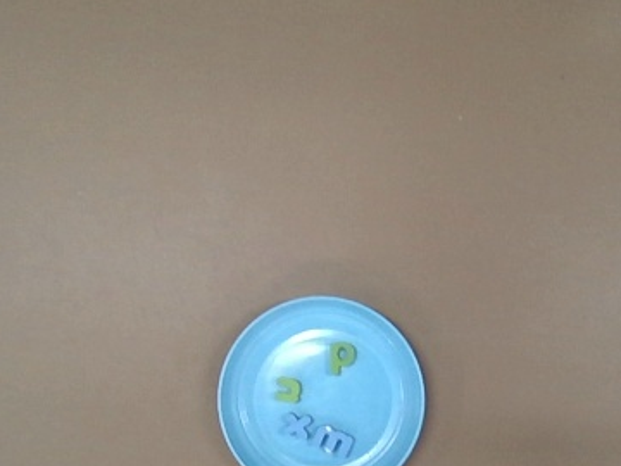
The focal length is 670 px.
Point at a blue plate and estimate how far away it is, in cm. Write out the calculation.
Position in the image: (319, 380)
Endpoints: (218, 400), (423, 400)
Span in pixels = 423 - 218 = 205 px
Physical span ≈ 19.9 cm
Distance = focal length · physical span / span in pixels = 670 · 19.9 / 205 = 65.0 cm
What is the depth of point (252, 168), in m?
0.67
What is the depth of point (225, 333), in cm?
67.0
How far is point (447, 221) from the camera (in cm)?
67.0
